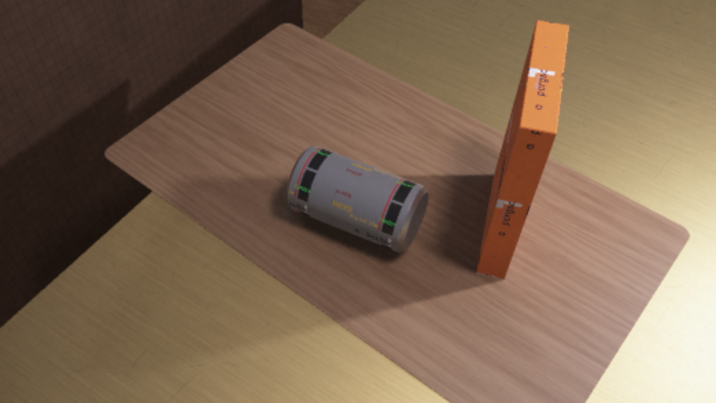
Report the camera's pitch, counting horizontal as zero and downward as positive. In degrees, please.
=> 50
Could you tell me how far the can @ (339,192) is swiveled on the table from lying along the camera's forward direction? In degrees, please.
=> 66
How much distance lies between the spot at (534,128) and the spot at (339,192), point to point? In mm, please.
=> 196
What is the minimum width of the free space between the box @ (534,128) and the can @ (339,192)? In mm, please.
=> 58
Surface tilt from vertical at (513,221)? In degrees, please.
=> 0
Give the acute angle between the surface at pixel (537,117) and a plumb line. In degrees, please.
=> 90
